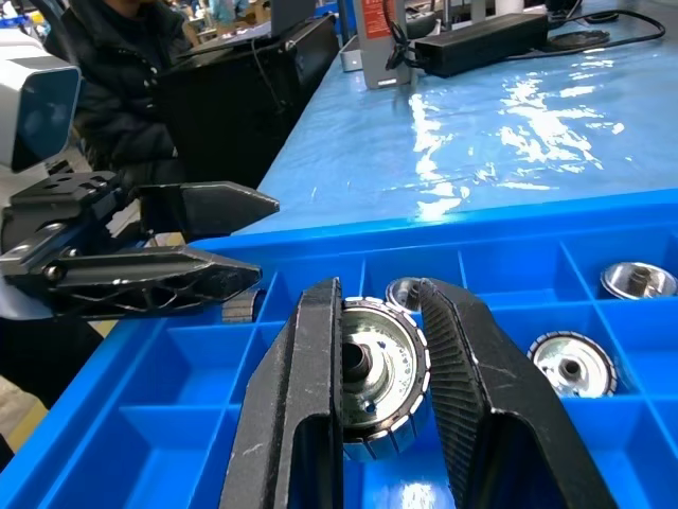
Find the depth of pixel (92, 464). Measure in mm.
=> 162 millimeters.
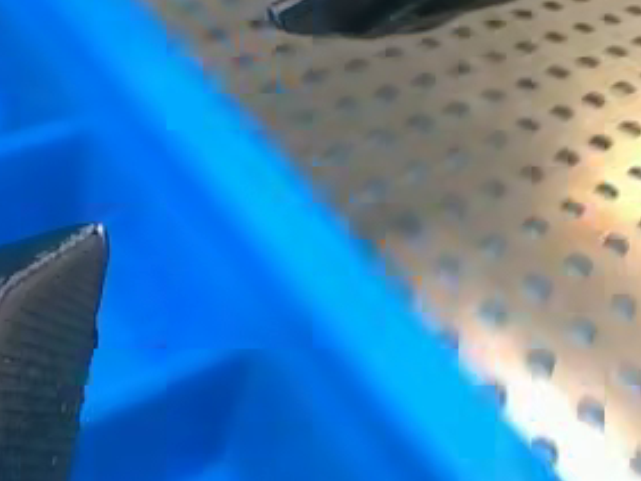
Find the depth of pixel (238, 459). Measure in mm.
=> 154 millimeters.
